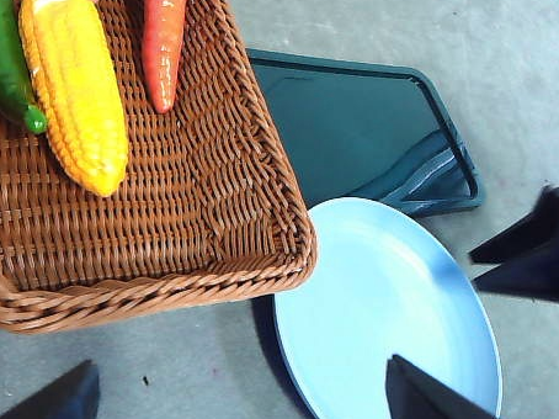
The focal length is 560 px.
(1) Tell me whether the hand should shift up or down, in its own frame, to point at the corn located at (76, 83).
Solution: up
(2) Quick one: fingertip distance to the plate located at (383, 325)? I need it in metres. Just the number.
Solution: 0.314
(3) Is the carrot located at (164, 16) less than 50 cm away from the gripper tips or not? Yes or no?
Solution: yes
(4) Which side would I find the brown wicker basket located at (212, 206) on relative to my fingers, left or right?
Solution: left
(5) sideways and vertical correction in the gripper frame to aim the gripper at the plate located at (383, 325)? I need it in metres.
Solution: right 0.103, down 0.137
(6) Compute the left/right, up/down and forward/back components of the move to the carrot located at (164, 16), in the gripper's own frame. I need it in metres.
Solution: left 0.054, up 0.079, forward 0.296
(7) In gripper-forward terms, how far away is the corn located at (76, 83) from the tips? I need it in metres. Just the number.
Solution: 0.209
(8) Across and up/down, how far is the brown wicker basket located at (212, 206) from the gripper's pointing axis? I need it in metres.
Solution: left 0.022, down 0.037
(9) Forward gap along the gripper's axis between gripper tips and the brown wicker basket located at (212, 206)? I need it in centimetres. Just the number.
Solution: 24.4
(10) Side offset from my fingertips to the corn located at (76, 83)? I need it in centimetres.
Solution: left 9.2
